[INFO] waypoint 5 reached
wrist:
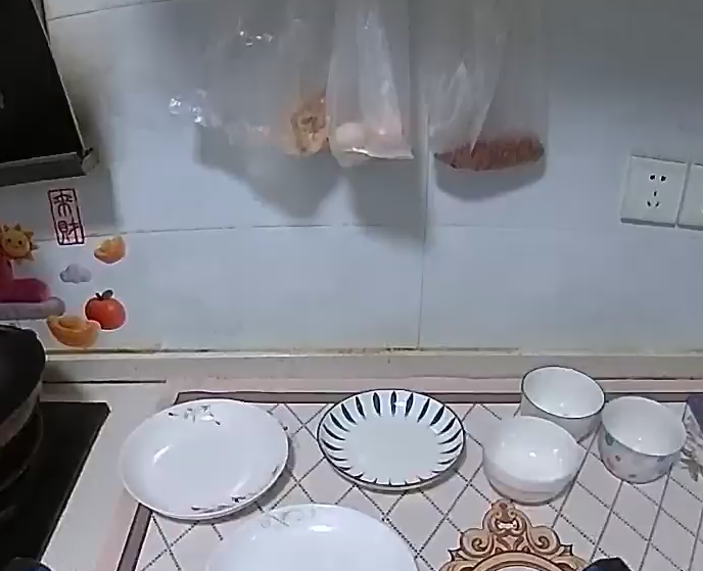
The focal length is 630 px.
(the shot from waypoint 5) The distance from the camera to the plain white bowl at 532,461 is 26.4 inches.
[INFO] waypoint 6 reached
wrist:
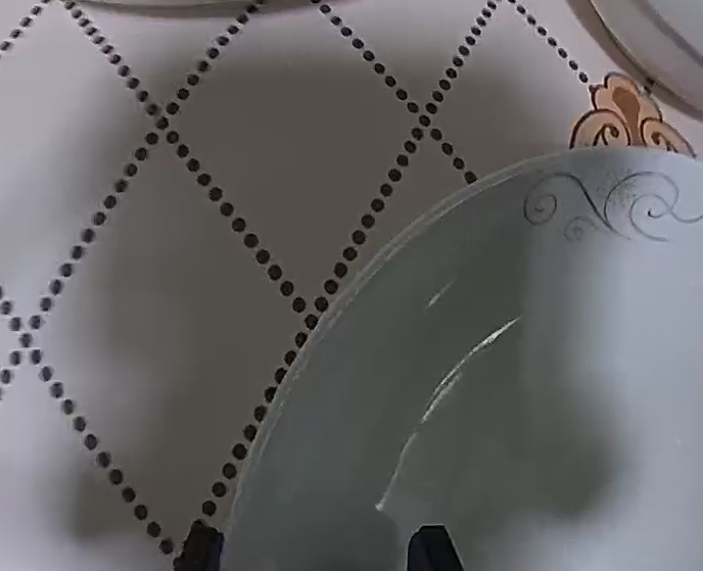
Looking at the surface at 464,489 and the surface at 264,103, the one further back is the surface at 264,103.
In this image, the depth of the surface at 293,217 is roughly 5.6 inches.
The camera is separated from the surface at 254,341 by 5.3 inches.
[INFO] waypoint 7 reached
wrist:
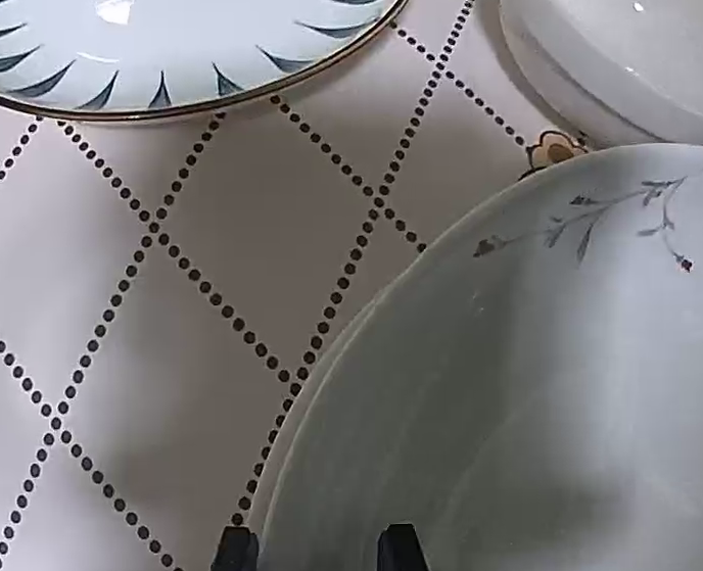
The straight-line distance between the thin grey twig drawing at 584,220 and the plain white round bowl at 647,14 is 4.1 inches.
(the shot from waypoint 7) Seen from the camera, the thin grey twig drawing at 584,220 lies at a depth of 4.8 inches.
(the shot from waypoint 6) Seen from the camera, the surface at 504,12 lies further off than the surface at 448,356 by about 1.7 inches.
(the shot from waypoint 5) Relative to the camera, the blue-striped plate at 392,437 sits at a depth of 30.3 inches.
